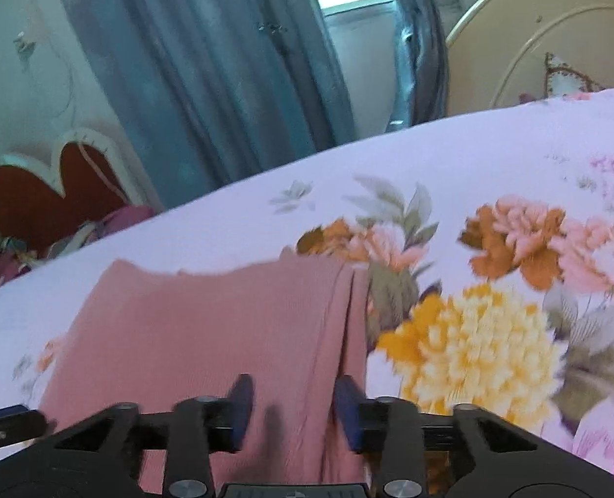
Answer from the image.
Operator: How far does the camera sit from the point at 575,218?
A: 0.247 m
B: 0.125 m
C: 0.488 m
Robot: A
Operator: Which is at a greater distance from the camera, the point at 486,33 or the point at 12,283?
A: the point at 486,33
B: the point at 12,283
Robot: A
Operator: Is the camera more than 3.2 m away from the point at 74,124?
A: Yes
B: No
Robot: B
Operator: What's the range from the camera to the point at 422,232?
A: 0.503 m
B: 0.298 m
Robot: B
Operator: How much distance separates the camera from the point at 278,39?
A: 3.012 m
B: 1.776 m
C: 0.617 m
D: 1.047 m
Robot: D
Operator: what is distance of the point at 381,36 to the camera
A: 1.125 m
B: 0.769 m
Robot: A
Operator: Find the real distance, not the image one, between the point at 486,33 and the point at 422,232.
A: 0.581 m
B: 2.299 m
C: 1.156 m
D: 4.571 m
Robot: C
